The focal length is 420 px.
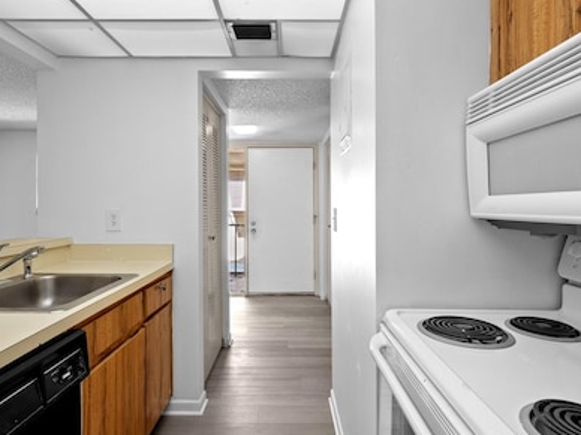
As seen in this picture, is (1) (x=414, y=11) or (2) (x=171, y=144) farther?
(2) (x=171, y=144)

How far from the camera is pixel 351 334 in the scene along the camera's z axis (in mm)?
1798

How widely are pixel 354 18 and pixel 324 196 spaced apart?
373 centimetres

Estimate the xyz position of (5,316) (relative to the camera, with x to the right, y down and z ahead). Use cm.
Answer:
(-87, 30, 128)

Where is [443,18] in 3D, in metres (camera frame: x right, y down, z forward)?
(0.48, -0.62, 1.28)

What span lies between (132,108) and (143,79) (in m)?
0.18

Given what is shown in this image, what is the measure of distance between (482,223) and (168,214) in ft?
5.82

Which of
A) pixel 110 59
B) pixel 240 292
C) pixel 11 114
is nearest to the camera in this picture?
pixel 110 59

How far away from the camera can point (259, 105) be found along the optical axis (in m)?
3.56

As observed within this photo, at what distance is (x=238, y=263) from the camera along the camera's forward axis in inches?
323

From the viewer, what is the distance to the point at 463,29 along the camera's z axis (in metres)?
1.29

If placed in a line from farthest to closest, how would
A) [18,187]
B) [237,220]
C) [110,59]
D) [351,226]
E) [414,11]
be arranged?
[237,220], [18,187], [110,59], [351,226], [414,11]

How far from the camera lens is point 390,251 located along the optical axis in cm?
130

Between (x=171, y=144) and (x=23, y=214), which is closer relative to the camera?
(x=171, y=144)

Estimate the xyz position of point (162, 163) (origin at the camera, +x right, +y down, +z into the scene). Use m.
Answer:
(-0.76, -0.32, 2.46)

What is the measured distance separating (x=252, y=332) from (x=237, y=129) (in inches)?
86.8

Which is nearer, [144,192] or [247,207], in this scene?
[144,192]

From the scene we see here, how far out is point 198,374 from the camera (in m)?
2.50

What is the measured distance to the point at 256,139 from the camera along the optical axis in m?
5.30

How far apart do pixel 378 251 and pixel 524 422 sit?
0.68 metres

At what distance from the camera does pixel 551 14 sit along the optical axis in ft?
3.20

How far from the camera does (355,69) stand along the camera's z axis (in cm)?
164

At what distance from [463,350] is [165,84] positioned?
2.16 m
